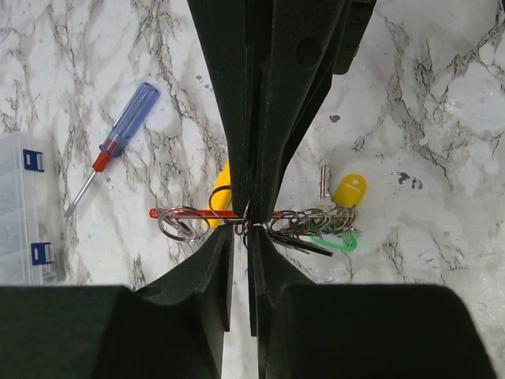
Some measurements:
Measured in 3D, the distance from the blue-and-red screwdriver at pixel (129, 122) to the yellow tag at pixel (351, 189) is 26.1 cm.
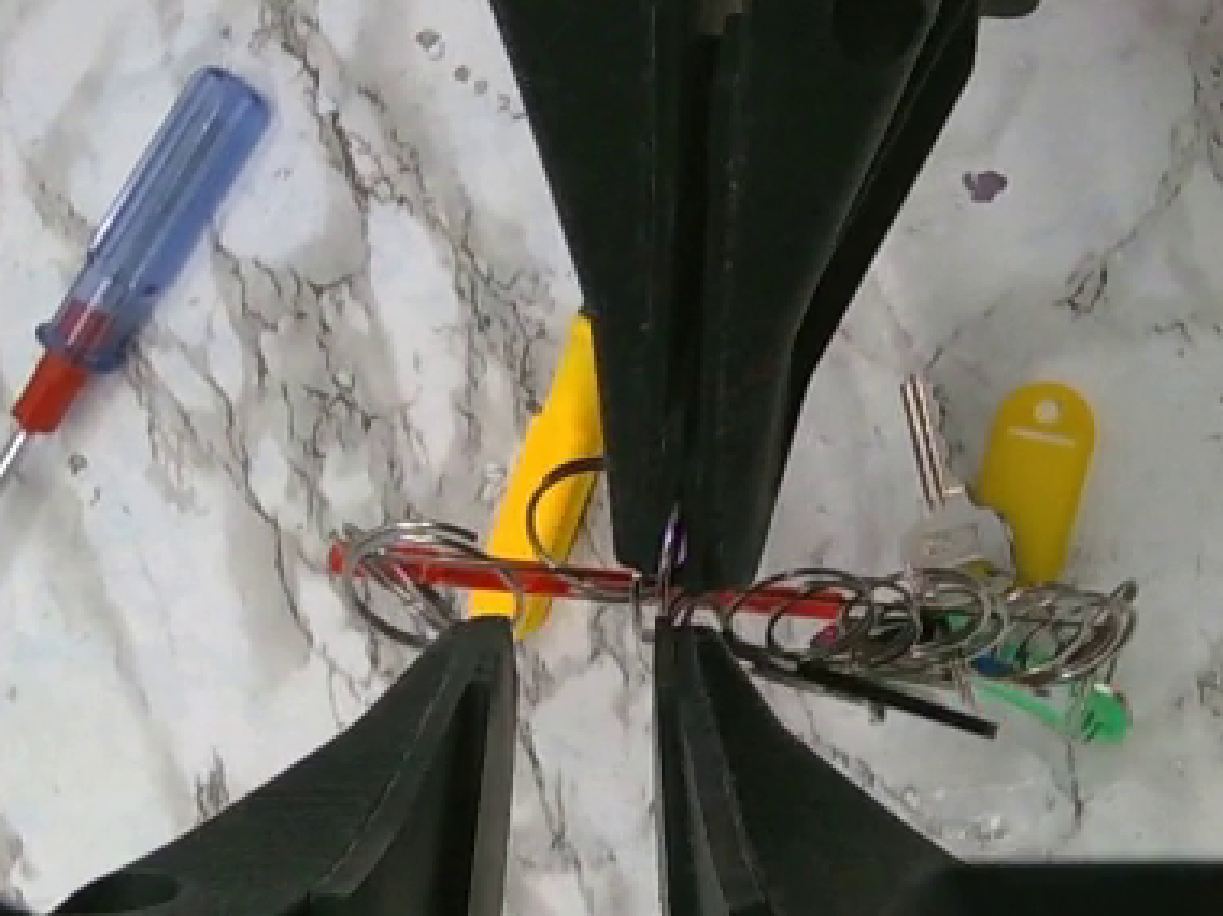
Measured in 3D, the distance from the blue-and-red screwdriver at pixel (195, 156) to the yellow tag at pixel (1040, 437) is 24.8 cm.
